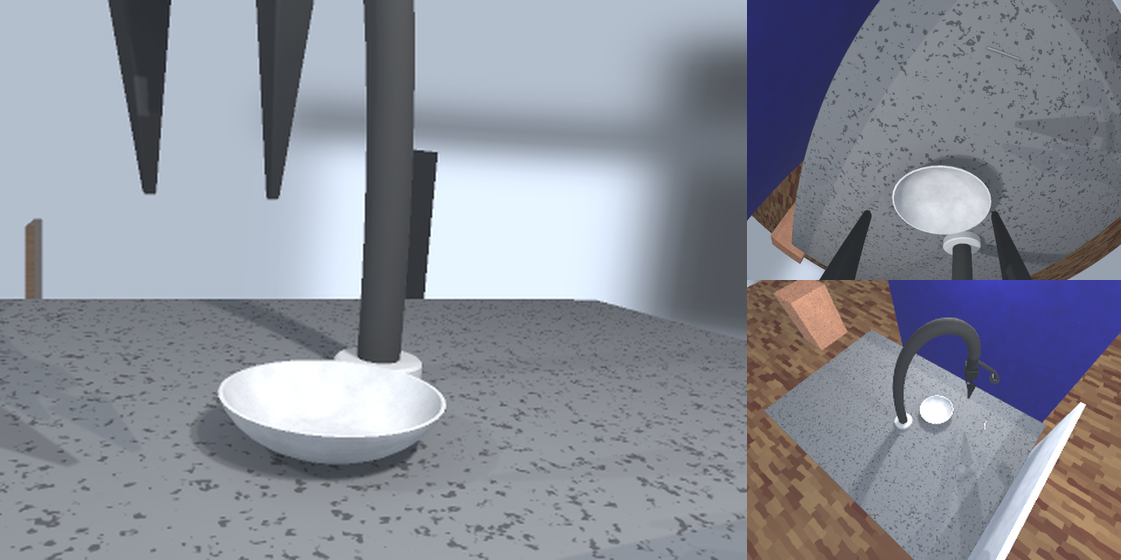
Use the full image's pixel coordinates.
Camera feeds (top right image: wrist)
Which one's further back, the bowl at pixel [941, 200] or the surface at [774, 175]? surface at [774, 175]
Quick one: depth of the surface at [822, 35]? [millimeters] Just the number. 452
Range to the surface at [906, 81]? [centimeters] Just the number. 25.1
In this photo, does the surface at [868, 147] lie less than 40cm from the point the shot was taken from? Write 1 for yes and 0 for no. 1
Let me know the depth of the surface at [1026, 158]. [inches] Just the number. 11.3
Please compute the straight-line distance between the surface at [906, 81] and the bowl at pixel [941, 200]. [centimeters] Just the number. 21.9
